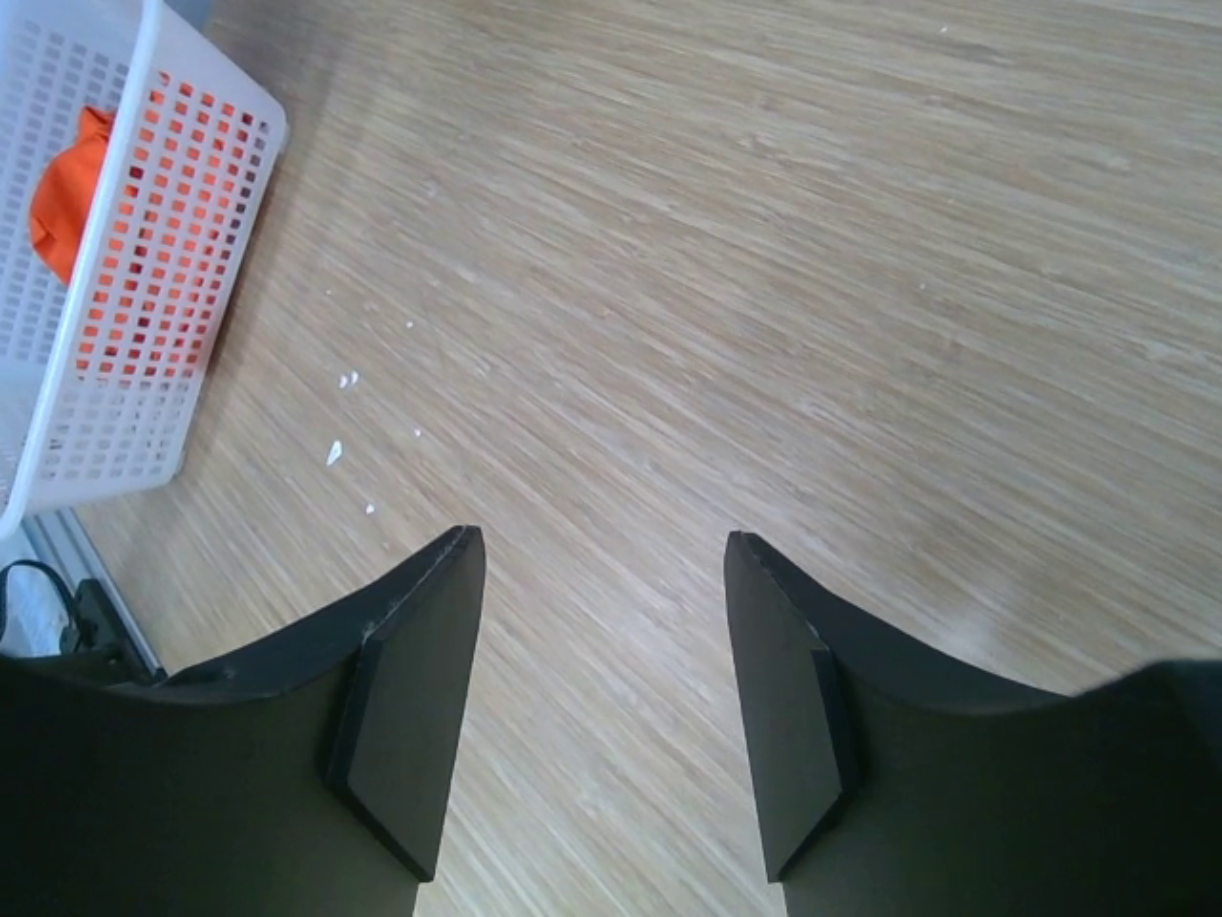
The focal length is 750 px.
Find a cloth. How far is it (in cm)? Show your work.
Position in the image: (62, 201)
Edges: (45, 261), (88, 107)
Size in pixels = sqrt((88 - 45)^2 + (261 - 107)^2) = 160 px
Real size ≈ 12.0 cm
Distance from the camera = focal length * real size / size in pixels = 750 * 12.0 / 160 = 56.2 cm
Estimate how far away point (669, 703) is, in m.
0.29
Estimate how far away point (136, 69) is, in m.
0.39
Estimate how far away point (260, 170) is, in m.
0.47
